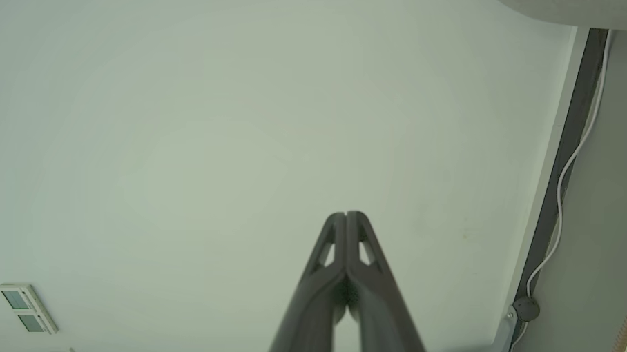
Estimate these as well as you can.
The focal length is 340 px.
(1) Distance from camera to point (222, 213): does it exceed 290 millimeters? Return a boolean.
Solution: True
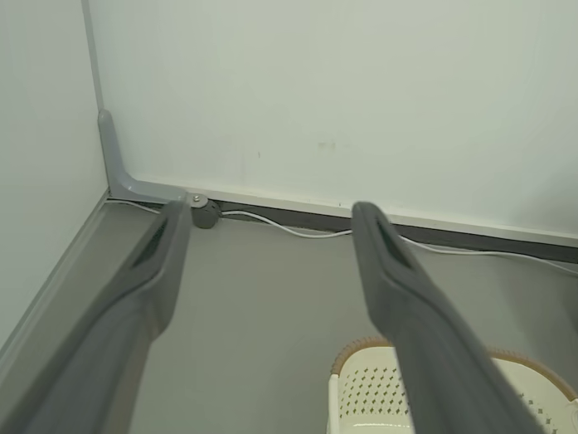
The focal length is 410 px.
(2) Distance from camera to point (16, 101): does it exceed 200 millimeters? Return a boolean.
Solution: True
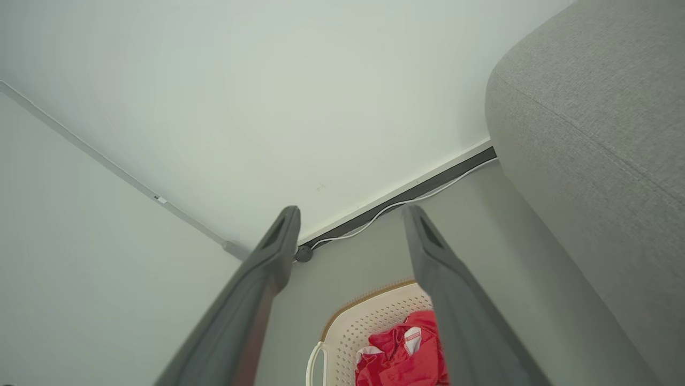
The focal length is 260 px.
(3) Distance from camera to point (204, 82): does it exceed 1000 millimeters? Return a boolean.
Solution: False
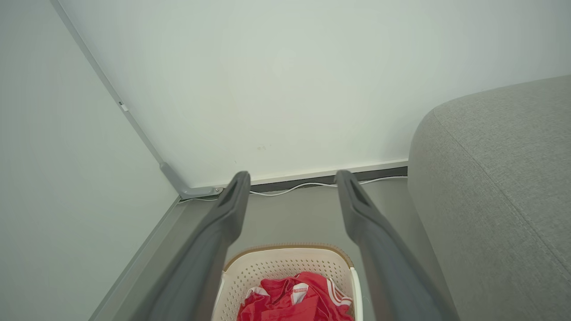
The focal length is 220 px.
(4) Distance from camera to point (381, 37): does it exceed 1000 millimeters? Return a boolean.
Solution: False
